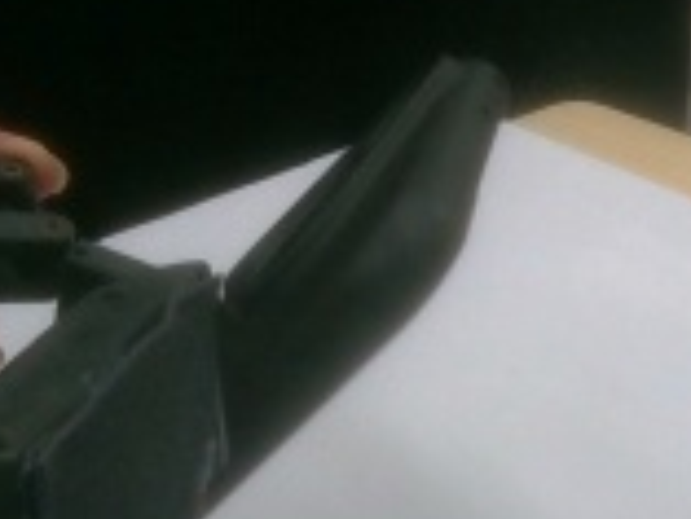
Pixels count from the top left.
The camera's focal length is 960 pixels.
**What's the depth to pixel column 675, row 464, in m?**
approximately 0.325 m

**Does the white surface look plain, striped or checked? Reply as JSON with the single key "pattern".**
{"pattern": "plain"}

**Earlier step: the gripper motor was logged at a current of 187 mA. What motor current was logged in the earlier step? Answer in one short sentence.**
The gripper motor current was logged at 187 mA.

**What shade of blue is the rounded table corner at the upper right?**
The table corner isn't blue; it is a light tan colour.

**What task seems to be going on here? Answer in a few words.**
Positioning a gripper over a work surface

